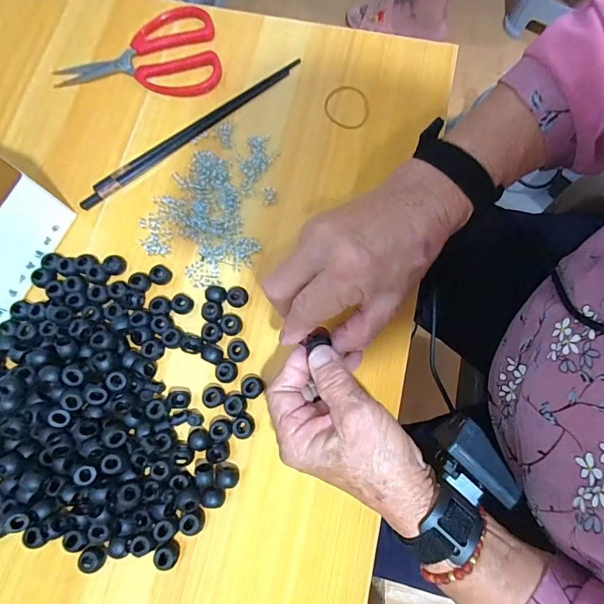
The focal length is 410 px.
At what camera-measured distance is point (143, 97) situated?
1.468 ft

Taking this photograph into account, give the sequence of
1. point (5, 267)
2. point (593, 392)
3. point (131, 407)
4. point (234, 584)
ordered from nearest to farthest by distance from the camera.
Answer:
1. point (593, 392)
2. point (234, 584)
3. point (131, 407)
4. point (5, 267)

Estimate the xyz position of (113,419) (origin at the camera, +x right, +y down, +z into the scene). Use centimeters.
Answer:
(-14.4, 9.4, 34.5)

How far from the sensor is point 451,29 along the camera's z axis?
103.5 cm

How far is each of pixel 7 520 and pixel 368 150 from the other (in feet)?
1.380

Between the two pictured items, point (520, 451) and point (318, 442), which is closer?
point (318, 442)

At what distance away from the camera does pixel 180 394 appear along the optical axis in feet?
1.133

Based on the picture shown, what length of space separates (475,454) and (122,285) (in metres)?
0.318

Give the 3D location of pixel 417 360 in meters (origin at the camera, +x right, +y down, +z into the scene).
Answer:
(0.244, 0.124, 0.816)

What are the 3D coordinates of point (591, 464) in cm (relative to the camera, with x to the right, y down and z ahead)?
(18.8, 10.6, 23.4)

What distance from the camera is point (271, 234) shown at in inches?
15.06

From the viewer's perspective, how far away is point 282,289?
261mm

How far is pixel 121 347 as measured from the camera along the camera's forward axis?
1.199 feet

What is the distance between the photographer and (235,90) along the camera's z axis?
0.447 metres

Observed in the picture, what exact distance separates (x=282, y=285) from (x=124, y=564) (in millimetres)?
239

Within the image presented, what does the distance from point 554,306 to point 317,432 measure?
0.712ft

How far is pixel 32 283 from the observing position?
15.54 inches

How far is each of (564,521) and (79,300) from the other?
40.9cm

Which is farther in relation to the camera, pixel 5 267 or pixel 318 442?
pixel 5 267

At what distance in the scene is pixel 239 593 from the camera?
0.305 metres

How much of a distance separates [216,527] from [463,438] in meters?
0.199

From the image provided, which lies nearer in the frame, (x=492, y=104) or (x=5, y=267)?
(x=492, y=104)

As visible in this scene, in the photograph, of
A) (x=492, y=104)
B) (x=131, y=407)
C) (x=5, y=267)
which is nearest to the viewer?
(x=492, y=104)
